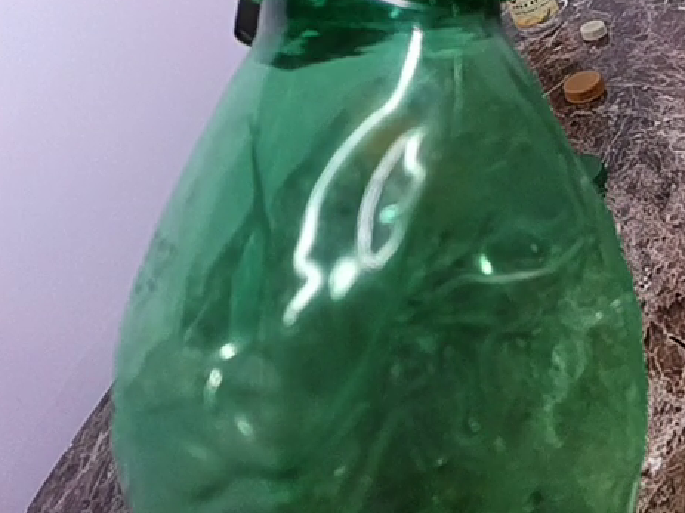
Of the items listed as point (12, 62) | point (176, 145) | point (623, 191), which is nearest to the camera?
point (623, 191)

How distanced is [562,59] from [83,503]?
695mm

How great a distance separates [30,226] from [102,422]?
0.802ft

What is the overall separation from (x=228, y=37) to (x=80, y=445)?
57.8cm

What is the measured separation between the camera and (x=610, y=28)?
48.2 centimetres

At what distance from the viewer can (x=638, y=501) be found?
18.5 centimetres

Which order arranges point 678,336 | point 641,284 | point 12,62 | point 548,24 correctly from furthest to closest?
point 548,24, point 12,62, point 641,284, point 678,336

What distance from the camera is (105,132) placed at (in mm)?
583

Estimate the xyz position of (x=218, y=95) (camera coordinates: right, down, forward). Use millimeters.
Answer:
(-177, -225, 678)

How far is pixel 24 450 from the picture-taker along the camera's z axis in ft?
1.737

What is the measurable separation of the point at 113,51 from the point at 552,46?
54.6 centimetres

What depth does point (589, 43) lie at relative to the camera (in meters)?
0.484

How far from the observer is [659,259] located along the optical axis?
0.265m

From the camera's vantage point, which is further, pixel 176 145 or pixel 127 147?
pixel 176 145

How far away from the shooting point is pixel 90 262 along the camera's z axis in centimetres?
58.5

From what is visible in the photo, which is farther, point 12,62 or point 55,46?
point 55,46

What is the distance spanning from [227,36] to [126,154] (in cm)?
22.8

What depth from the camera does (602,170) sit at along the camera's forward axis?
33.6cm

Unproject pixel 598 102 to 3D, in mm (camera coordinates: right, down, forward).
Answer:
(230, -140, 404)

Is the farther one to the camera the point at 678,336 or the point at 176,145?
the point at 176,145

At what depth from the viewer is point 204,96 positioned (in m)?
0.665

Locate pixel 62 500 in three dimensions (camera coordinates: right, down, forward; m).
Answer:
(-0.316, 0.270, 0.465)

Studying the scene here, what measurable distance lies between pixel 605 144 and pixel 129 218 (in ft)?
1.791
